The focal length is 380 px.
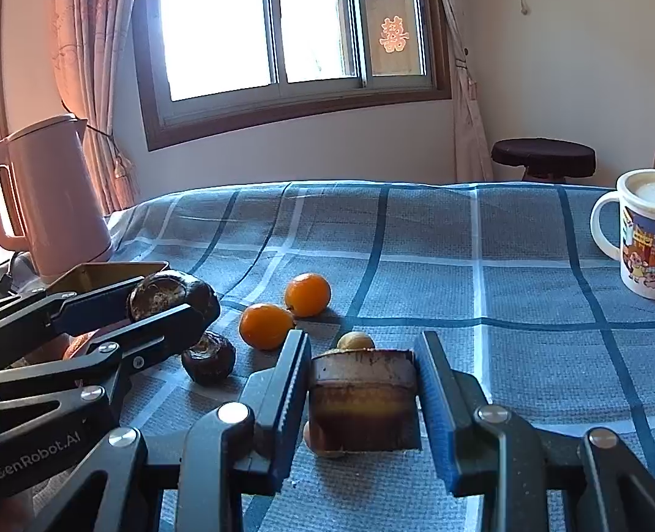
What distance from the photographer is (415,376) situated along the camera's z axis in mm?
106

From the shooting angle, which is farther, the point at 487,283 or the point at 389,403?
the point at 487,283

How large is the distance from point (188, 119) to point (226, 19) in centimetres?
47.1

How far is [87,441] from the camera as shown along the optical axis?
87 millimetres

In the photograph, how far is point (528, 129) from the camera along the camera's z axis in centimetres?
208.0

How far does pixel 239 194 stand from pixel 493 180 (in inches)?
87.72

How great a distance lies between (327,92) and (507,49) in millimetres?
1339

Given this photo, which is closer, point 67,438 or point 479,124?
point 67,438

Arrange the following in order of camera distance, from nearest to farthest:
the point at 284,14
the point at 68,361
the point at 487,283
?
the point at 68,361, the point at 487,283, the point at 284,14

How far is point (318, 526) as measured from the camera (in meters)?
0.149

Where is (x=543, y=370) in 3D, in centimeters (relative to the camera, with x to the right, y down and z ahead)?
(14.1, 7.2, 21.3)

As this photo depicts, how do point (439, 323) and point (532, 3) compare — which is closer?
point (439, 323)

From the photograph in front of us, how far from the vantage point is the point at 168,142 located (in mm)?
1188

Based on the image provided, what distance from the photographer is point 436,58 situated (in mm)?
2011

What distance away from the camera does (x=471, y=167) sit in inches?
89.12

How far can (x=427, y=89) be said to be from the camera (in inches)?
79.94

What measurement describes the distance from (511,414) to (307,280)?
25.1 cm

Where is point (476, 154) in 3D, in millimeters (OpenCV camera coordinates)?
(957, -716, 2216)

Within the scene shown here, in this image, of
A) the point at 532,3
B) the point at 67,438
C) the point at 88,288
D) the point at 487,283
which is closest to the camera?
the point at 67,438

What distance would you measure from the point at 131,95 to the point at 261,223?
0.965 metres

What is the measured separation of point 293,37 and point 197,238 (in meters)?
1.418

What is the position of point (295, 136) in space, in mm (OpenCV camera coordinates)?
(-142, -548, 1529)

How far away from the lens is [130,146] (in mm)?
1089
